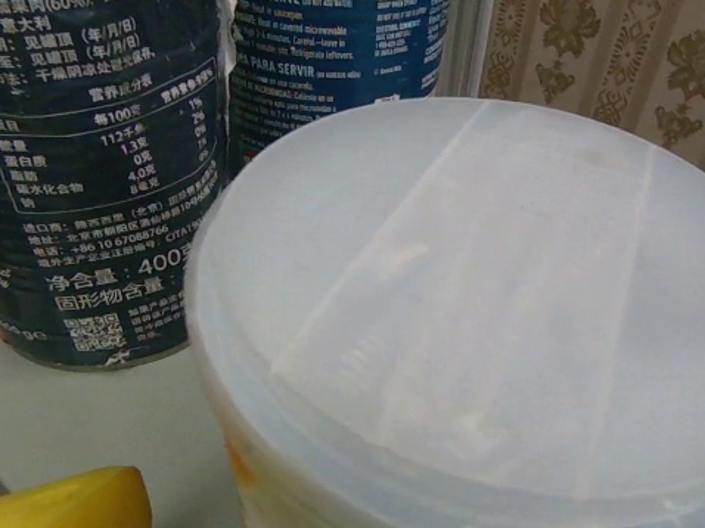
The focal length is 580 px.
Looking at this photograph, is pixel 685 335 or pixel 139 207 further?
pixel 139 207

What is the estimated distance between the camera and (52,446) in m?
0.141

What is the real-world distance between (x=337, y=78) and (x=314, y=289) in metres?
0.123

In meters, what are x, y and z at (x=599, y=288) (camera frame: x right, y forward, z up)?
(0.029, 0.066, -0.003)

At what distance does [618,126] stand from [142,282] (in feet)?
1.943

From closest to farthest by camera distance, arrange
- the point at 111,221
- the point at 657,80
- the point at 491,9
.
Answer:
the point at 111,221, the point at 657,80, the point at 491,9

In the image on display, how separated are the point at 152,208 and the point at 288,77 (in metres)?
0.064

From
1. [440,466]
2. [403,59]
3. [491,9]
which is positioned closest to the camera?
[440,466]

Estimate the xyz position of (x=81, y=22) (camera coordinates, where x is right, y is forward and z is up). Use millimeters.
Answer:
(-46, 104, 41)

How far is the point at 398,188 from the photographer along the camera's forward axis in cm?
7.7

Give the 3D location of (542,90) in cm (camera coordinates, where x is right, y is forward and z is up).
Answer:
(21.8, 64.7, 19.9)

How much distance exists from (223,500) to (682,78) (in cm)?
58.6

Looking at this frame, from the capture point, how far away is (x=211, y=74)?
0.440 feet

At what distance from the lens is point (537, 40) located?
62.3 cm

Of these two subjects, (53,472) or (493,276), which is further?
(53,472)

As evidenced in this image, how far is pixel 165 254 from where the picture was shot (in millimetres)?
142

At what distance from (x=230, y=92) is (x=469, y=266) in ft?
0.464

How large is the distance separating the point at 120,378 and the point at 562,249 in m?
0.128

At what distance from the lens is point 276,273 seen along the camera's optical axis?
6.5 centimetres

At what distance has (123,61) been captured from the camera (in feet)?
0.365

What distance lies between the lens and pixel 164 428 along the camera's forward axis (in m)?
0.146

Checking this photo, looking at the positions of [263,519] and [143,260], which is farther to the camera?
[143,260]

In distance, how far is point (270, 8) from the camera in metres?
0.161
